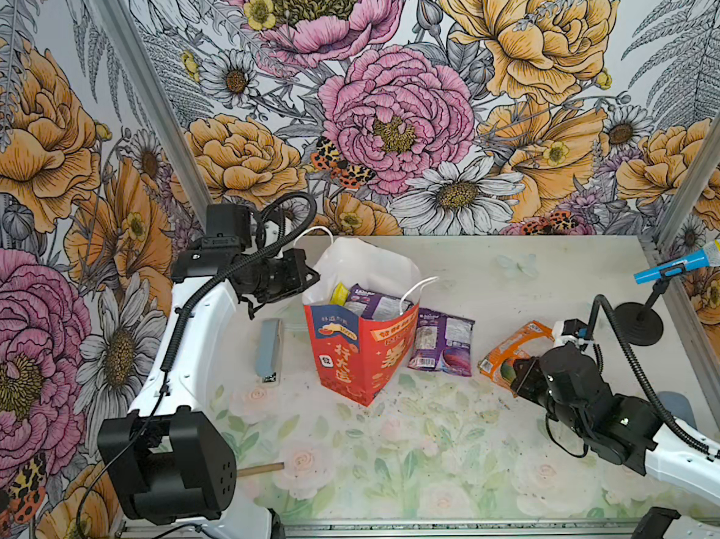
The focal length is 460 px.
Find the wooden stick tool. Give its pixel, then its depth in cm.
(266, 468), 86.6 cm
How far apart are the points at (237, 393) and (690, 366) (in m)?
0.961
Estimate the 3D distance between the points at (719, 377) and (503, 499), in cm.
58.3
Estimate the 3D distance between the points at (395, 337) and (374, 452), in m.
0.244
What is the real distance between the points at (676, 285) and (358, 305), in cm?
83.8
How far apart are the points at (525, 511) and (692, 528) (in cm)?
27.0
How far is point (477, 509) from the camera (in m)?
0.817
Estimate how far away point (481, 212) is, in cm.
121.8
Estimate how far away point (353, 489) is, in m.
0.838
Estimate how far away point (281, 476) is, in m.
0.855
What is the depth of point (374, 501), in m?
0.828
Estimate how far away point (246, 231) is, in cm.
67.6
